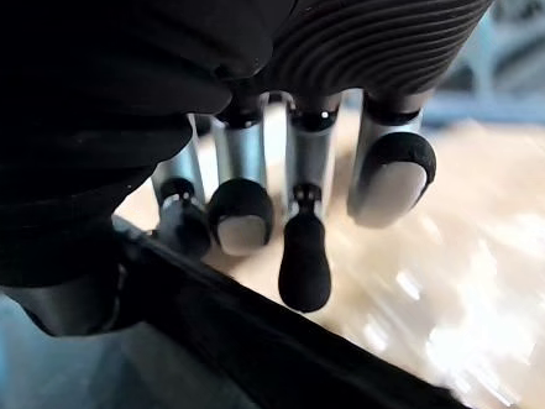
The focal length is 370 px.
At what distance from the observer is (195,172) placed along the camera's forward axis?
143mm

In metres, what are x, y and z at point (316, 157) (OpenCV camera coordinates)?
(0.015, -0.016, 0.134)

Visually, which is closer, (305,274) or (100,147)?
(100,147)

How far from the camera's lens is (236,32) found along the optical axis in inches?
2.64

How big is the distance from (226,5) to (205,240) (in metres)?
0.081

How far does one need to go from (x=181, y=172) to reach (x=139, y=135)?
71 mm

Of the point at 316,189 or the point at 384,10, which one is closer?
the point at 384,10

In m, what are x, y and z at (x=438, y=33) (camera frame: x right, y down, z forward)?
(0.032, -0.033, 0.078)

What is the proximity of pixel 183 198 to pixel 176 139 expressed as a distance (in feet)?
0.204

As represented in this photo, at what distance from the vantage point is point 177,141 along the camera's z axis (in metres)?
0.073

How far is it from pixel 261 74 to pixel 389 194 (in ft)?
0.188

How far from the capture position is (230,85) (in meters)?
0.091

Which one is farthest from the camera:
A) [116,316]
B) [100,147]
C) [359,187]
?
[359,187]

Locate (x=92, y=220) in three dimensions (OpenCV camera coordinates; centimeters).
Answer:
(-3.7, 0.3, 7.4)

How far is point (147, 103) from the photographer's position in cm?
6.3

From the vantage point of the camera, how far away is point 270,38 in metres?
0.072

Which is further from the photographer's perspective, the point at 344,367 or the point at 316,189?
the point at 316,189

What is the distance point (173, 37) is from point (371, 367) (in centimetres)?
6.3

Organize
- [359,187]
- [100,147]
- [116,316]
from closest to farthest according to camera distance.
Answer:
1. [100,147]
2. [116,316]
3. [359,187]

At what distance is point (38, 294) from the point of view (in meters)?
0.076

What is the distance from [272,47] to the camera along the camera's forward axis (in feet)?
0.250

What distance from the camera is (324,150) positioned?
132mm
